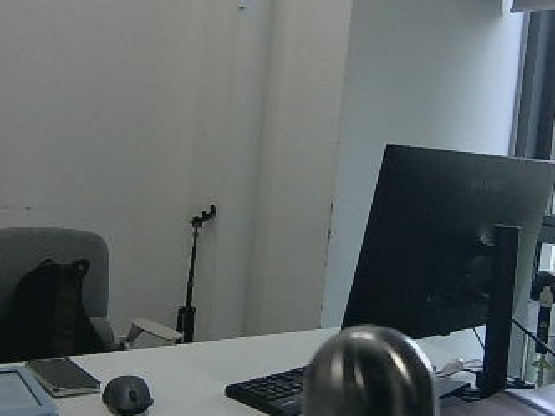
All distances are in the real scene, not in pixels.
A straight line from the spot at x=228, y=149 to the spot at x=174, y=258 would be 0.52 m long.
The estimated depth of the spot at x=188, y=30 from the camera is 2.94 m.
The camera is separated from the spot at x=191, y=353 by 1.57 m.
From the spot at x=211, y=22 to the spot at x=27, y=293 it is 1.37 m.
Looking through the camera, the spot at x=27, y=293 is about 2.04 m away.
The 3D distance between the spot at x=365, y=112 and the spot at x=191, y=353 comes to 1.28 m.
The spot at x=211, y=22 sits 2.97 m from the camera.
